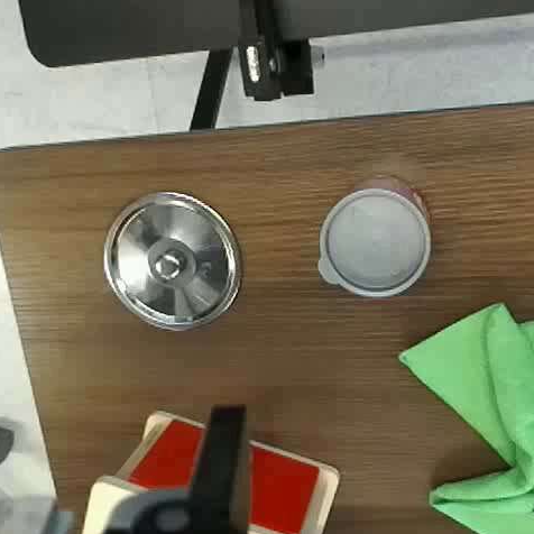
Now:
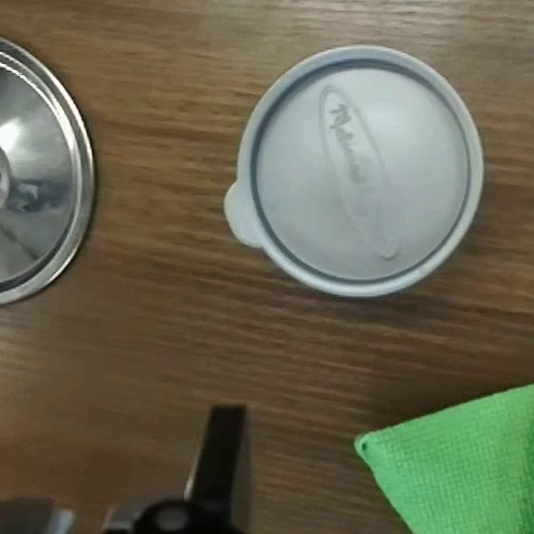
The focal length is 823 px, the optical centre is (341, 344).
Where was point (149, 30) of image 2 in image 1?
[252, 174]
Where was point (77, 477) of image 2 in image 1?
[259, 402]
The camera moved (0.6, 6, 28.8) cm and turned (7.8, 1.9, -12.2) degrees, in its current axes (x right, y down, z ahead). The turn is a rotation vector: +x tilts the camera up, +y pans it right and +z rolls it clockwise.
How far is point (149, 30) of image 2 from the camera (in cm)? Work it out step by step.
Same point in image 1: (252, 174)
Lens distortion: small
Corrected for the turn = (252, 174) rotated by (-7.8, -1.9, 12.2) degrees = (252, 270)
Disparity in y = 270 - 30 = 240 px
Pixels from centre = 270 - 344 = -74 px
Depth = (focal length * move down - pixels from centre * move ahead) / disparity = (823 * 6 - (-74) * 28.8) / 240 = (4938 - (-2131.2)) / 240 = 7069.2 / 240 = 29.5 cm
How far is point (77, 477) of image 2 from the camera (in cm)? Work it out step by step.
Same point in image 1: (259, 402)
Lens distortion: small
Corrected for the turn = (259, 402) rotated by (-7.8, -1.9, 12.2) degrees = (207, 494)
Disparity in x = 207 - 77 = 130 px
Pixels from centre = 207 - 341 = -134 px
Depth = (focal length * move right - pixels from centre * move ahead) / disparity = (823 * 0.6 - (-134) * 28.8) / 130 = (493.8 - (-3859.2)) / 130 = 4353 / 130 = 33.5 cm
